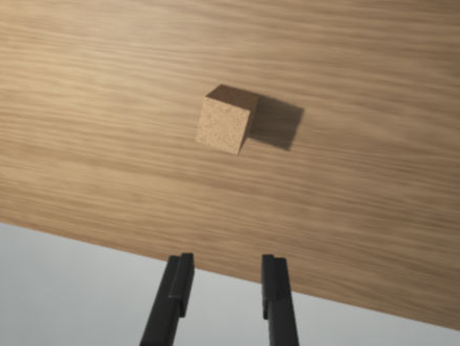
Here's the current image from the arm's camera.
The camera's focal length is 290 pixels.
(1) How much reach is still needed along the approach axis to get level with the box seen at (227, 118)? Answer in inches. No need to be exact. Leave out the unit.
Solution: 10
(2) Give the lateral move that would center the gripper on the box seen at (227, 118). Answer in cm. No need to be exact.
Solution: 2 left
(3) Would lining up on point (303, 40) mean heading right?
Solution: yes
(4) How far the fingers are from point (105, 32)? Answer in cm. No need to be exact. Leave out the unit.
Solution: 45
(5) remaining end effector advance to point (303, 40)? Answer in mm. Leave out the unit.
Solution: 319
